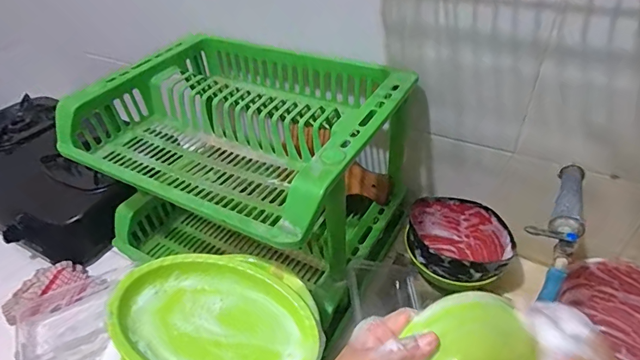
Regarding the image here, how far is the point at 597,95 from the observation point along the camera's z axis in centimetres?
53.6

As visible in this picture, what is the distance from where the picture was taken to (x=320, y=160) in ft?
1.502

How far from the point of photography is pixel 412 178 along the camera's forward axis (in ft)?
2.459

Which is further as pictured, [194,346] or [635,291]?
[635,291]

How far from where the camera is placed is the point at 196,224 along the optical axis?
877mm

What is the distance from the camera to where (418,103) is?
0.662 meters

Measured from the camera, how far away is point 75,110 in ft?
2.085

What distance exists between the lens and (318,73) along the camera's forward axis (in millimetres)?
721

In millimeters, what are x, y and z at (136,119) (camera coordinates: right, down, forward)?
(-339, -112, 731)

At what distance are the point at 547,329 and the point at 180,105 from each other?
645 mm

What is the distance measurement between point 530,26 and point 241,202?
0.459m

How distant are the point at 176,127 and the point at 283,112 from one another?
225 mm

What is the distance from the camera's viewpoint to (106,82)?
69.0 centimetres

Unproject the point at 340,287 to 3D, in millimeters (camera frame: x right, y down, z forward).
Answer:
(31, 166, 609)

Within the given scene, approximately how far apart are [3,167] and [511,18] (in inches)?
47.96

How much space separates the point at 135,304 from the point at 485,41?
59.3 cm

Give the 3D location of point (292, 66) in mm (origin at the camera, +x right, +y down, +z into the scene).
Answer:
(-52, -215, 743)

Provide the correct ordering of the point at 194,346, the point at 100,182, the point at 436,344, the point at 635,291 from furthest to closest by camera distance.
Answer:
the point at 100,182, the point at 635,291, the point at 194,346, the point at 436,344

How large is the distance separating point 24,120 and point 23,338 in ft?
2.499

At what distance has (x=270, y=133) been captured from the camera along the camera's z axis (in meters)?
0.646

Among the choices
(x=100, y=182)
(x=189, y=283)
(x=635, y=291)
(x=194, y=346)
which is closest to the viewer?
(x=194, y=346)

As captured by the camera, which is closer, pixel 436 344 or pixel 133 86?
pixel 436 344

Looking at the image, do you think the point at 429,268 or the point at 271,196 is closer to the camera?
the point at 271,196
